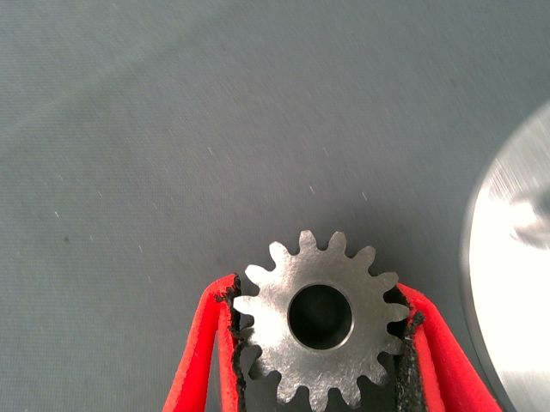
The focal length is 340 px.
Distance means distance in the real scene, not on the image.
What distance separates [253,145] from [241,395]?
0.071 meters

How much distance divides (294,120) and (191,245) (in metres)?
0.052

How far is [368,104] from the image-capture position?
0.358 feet

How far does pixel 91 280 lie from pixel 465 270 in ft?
0.370

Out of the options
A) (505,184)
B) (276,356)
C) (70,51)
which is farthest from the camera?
(70,51)

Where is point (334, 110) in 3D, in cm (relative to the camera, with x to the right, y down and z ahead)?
(1.8, -3.3, 10.9)

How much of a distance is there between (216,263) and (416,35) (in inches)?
3.99

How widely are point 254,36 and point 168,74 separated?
32 mm

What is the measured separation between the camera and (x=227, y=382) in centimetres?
7.1

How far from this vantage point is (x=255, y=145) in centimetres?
10.9

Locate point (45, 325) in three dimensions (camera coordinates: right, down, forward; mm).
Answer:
(-72, 36, 102)

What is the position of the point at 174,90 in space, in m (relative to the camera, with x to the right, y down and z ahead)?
(-0.036, -0.041, 0.113)

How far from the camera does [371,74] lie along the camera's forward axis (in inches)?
4.37

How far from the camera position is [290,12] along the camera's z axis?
4.59 inches

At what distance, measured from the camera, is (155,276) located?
0.103 m

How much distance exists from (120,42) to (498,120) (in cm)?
13.0

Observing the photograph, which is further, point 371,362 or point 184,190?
point 184,190

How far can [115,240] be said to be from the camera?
10.5 centimetres

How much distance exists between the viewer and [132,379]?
0.319ft

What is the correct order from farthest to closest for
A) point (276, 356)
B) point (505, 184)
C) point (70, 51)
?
point (70, 51) → point (505, 184) → point (276, 356)

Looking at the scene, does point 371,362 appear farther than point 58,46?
No

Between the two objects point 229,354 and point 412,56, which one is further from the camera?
point 412,56

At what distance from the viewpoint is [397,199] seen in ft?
0.338
